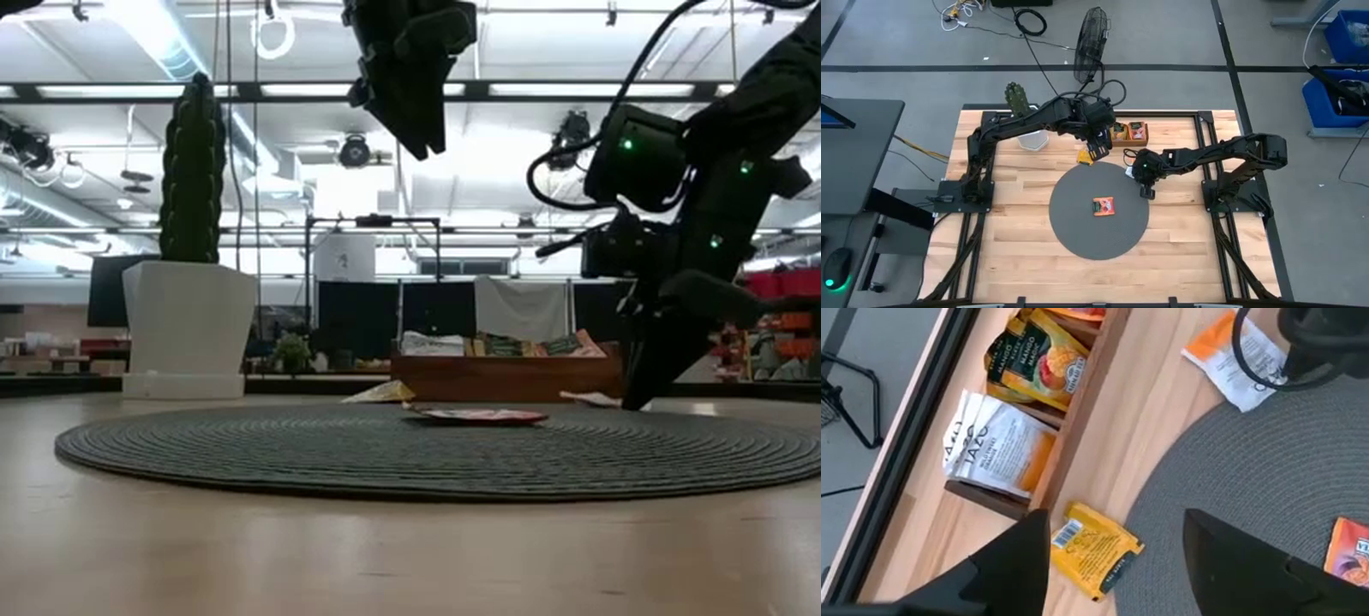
How far back from the brown wooden tray located at (1058, 447) is the point at (898, 467) along the optical axis?
5.8 centimeters
How far off is the brown wooden tray located at (1058, 447) from the point at (1157, 439)?
9.1 centimeters
Say how far the yellow sachet located at (1098, 549) is from the point at (1333, 542).
18.3 centimeters
How far do you reckon the point at (1040, 314) is from the point at (978, 508)?
17.9 centimeters
